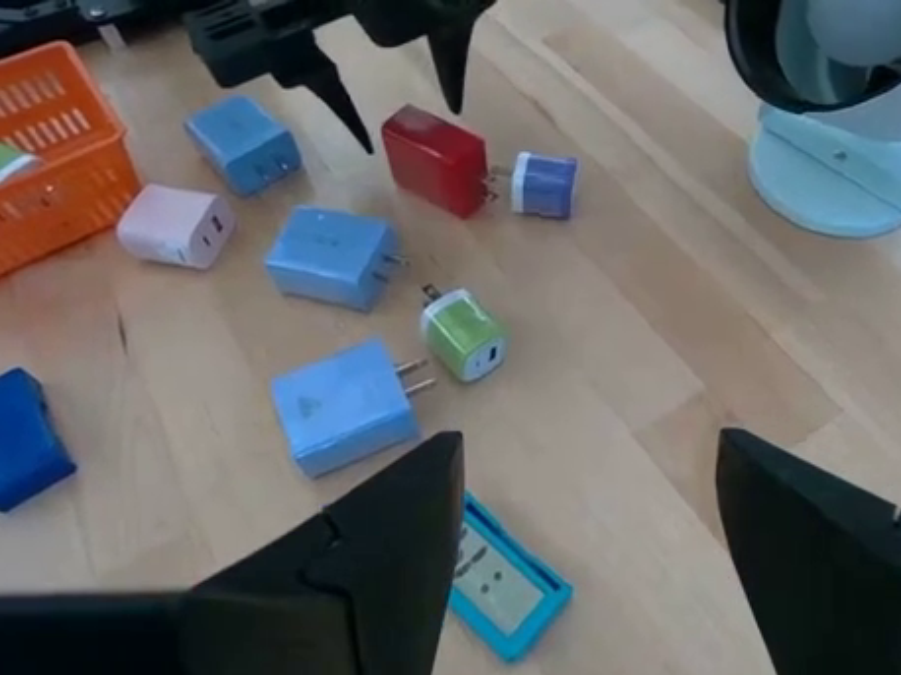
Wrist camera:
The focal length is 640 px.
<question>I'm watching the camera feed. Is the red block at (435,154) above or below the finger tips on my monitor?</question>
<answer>above</answer>
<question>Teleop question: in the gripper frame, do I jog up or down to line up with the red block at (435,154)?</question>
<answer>up</answer>
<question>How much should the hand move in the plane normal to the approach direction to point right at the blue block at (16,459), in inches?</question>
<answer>9.7 to the left and 3.6 down</answer>
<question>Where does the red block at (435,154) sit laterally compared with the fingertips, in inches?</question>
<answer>2.7 to the left</answer>
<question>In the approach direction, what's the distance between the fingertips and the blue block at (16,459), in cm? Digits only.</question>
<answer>15.4</answer>
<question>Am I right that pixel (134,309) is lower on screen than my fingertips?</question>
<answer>no</answer>
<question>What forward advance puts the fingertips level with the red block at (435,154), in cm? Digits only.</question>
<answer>28.0</answer>
